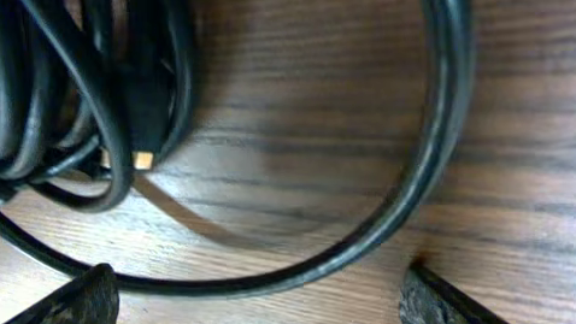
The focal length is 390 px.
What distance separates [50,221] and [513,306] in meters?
0.166

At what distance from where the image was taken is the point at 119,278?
5.28 inches

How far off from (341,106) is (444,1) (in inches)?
1.16

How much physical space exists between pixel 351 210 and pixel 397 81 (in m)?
0.034

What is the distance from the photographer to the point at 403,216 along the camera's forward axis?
0.282 ft

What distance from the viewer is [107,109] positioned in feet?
0.282

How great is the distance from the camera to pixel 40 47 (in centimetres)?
7.9

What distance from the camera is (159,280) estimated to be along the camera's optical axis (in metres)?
0.130

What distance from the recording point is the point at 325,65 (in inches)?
3.26

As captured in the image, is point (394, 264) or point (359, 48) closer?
point (359, 48)

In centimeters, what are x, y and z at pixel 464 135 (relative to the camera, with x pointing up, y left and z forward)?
(0.5, -3.5, 7.9)

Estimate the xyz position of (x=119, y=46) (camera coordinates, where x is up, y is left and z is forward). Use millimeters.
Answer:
(30, 44, 98)

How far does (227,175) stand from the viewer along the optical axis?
108 mm

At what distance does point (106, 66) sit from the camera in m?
0.084

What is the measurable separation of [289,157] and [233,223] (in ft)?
0.105

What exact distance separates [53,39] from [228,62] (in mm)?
37

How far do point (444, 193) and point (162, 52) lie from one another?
71 mm

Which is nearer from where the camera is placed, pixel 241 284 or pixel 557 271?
pixel 557 271

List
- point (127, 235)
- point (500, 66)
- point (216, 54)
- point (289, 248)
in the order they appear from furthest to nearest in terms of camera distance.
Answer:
point (127, 235) > point (289, 248) > point (216, 54) > point (500, 66)

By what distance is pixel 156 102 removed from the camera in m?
0.094

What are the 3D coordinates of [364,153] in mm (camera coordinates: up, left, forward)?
(2, -17, 89)

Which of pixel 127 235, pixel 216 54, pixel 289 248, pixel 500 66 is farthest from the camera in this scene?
pixel 127 235
